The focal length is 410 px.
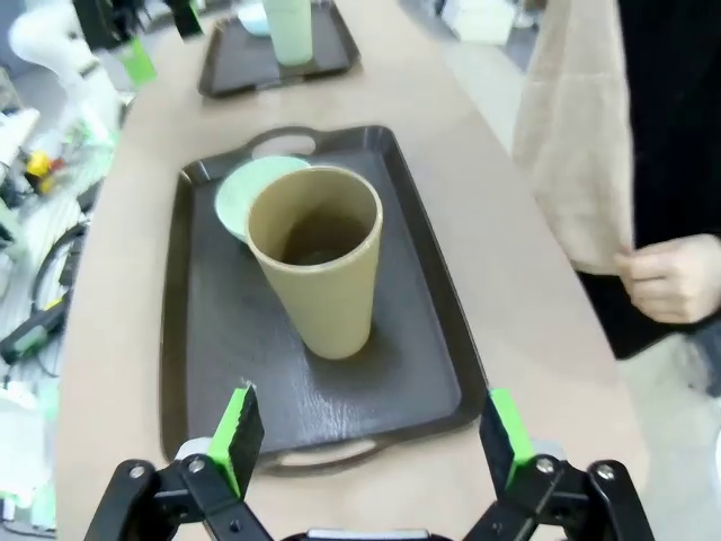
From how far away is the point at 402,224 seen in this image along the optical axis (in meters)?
0.451

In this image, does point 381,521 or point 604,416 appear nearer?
point 381,521

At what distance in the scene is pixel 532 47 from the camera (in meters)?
2.386

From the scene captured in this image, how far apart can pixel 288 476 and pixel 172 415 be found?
0.123 meters

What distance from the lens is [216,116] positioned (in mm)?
597

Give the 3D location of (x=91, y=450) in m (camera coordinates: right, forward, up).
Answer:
(-0.279, 0.326, -0.173)

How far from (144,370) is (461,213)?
387mm

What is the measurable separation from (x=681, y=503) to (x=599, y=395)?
1200 millimetres

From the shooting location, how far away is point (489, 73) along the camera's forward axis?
216.3 cm

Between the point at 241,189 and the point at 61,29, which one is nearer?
the point at 241,189

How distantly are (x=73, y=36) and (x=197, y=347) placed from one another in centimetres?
80.0

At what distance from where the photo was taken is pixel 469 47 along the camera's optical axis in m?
2.349

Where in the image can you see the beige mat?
(575,135)

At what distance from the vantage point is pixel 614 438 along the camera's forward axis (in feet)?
1.011

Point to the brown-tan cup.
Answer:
(317, 259)

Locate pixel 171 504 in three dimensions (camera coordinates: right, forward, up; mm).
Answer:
(-50, 86, -57)

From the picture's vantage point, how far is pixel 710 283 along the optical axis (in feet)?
0.865

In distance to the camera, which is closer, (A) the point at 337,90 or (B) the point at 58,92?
(A) the point at 337,90

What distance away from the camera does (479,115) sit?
1.830ft
